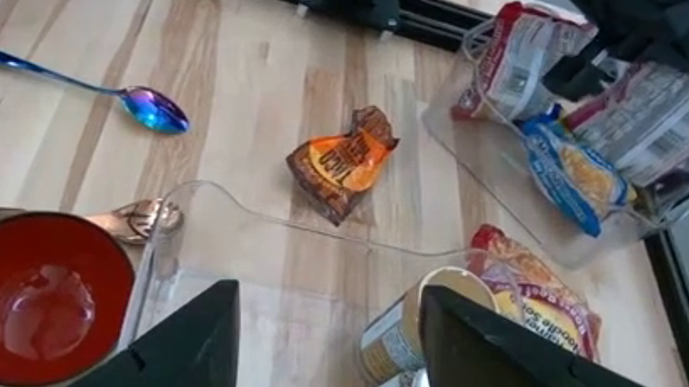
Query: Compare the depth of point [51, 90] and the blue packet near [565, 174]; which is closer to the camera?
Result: Point [51, 90].
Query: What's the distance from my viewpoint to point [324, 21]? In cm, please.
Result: 66.3 cm.
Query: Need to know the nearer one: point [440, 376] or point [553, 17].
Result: Point [440, 376].
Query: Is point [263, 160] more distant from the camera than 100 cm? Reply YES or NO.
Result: NO.
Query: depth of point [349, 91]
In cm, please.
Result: 61.1 cm.
